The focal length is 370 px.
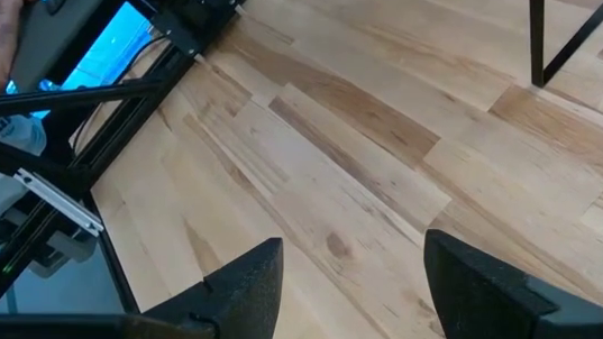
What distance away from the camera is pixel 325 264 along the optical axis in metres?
0.376

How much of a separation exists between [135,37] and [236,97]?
43.3 cm

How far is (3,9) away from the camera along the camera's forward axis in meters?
0.991

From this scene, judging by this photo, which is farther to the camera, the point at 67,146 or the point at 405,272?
the point at 67,146

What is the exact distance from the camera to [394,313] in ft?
1.056

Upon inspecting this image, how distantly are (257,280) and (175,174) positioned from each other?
1.693 feet

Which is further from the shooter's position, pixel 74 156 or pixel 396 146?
pixel 74 156

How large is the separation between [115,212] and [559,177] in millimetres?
609

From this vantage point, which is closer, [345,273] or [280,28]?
[345,273]

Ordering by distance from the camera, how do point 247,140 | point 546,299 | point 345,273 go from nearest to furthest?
1. point 546,299
2. point 345,273
3. point 247,140

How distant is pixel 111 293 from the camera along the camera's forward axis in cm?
53.1

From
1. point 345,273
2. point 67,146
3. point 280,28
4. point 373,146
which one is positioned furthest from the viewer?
point 67,146

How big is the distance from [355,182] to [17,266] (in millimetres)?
667

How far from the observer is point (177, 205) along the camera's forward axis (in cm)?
52.9

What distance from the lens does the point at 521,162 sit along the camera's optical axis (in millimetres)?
317

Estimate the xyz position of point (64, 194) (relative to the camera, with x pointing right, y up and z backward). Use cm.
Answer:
(-38.4, -4.2, -60.3)

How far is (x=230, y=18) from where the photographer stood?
0.642 m

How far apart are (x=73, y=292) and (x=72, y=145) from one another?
5.014 ft

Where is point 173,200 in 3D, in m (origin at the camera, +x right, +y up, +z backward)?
(-0.187, -0.046, -0.541)

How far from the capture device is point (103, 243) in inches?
23.00

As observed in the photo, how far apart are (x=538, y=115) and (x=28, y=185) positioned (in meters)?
0.704

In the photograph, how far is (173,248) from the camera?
1.641 feet

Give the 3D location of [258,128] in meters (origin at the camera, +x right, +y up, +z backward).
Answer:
(-0.058, 0.056, -0.508)
